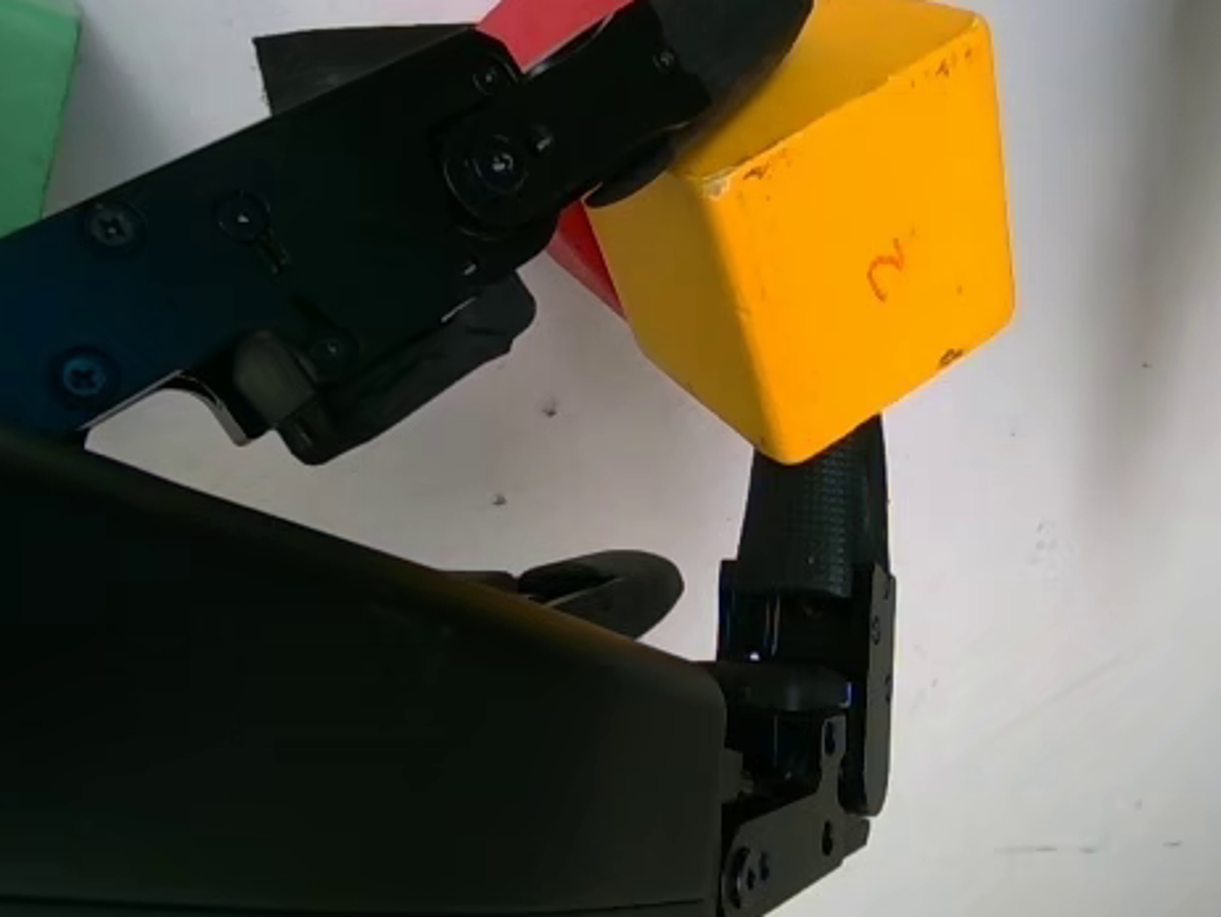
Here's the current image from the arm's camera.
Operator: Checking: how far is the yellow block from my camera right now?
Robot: Roughly 0.134 meters from the viewpoint.
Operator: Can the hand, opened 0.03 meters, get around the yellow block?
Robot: no
